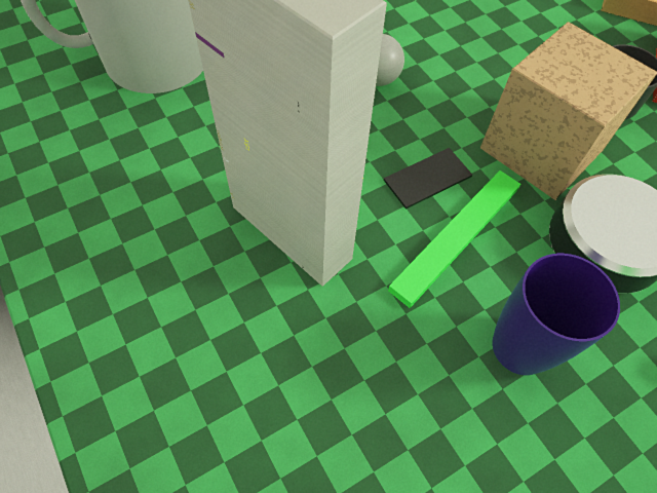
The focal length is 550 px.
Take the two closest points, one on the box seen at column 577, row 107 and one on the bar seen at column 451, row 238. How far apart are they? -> 0.013 m.
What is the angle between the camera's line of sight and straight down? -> 30 degrees.
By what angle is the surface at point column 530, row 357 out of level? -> 86 degrees.
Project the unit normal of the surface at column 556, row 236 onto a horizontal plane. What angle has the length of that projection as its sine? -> 90 degrees.
